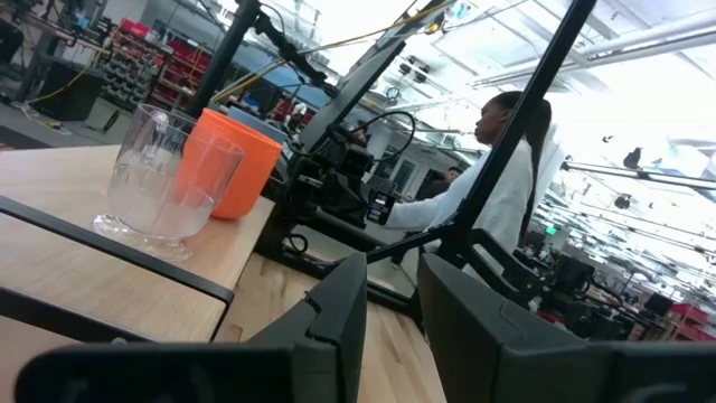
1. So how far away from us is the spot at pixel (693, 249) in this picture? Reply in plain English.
The depth is 3.86 meters.
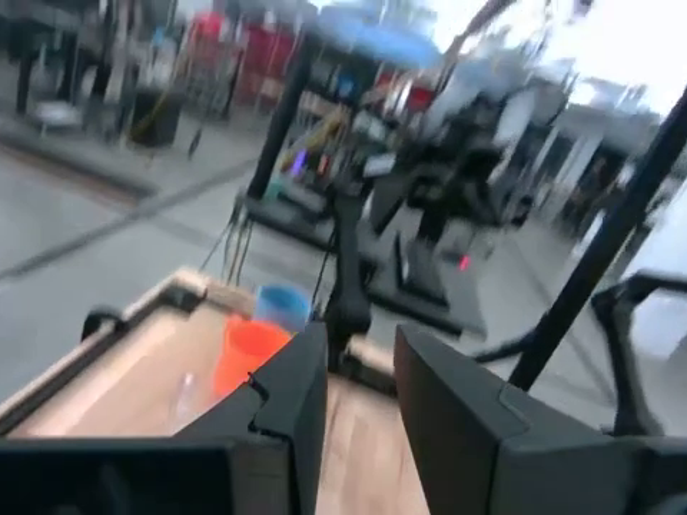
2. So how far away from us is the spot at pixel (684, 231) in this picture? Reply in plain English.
The depth is 3.16 meters.
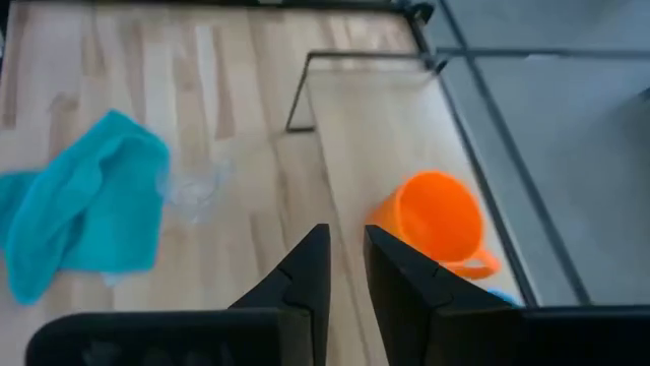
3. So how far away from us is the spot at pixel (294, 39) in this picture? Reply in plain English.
The depth is 0.64 meters.
